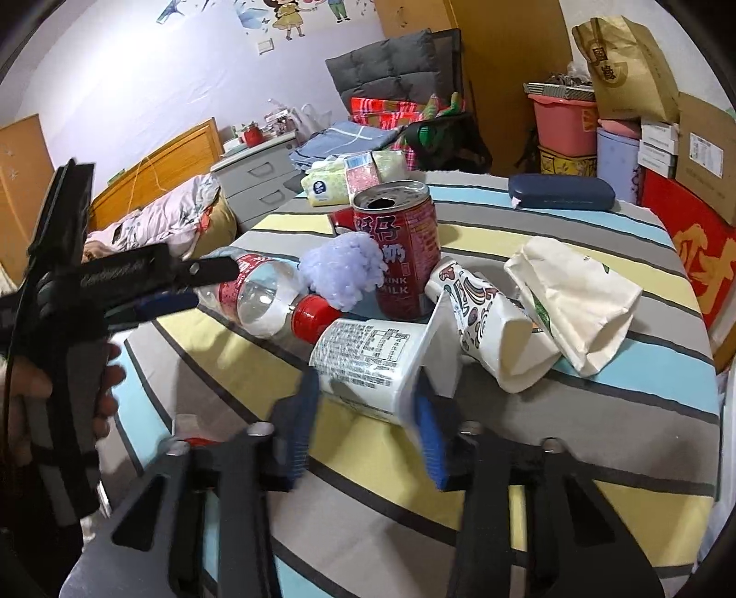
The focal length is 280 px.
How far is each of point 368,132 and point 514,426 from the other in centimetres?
86.5

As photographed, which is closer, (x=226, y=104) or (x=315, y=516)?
(x=315, y=516)

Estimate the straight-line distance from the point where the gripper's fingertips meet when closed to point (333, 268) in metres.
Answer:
0.058

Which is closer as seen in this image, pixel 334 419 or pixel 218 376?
pixel 334 419

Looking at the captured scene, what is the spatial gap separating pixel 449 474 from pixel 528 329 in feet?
0.267

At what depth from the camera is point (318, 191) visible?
374 millimetres

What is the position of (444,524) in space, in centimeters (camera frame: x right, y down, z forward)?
(3.7, 9.8, 9.5)

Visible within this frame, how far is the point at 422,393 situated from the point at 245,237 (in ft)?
1.233

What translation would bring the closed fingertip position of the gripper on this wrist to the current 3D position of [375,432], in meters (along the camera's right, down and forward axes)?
(0.006, 0.031, 0.011)

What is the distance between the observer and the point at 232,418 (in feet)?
0.541

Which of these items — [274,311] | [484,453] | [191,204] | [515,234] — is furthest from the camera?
[191,204]

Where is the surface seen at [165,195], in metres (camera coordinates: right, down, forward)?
(-0.975, -0.549, 1.095)

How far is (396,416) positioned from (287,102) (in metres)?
1.590

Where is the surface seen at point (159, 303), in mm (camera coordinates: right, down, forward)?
(-164, -2, 189)

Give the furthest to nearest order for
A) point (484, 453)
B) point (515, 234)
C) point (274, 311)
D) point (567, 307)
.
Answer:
point (515, 234)
point (274, 311)
point (567, 307)
point (484, 453)

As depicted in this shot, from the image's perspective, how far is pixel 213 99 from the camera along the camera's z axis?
1.090 metres

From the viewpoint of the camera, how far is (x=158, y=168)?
117.6 cm

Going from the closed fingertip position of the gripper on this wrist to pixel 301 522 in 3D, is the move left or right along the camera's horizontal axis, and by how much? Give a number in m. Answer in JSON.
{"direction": "left", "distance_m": 0.031}

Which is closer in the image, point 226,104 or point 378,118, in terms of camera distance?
point 378,118

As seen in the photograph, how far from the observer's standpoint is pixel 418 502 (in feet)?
0.350

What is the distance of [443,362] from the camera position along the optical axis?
0.121m

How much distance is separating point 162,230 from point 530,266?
136.1 centimetres

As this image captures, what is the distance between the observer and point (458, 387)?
0.147 meters

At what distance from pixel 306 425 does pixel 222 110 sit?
1.699 meters

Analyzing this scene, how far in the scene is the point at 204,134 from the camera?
1146 millimetres

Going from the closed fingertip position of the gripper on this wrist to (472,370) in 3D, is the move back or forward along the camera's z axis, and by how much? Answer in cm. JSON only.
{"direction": "forward", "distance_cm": 2.3}

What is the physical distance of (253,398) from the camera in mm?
175
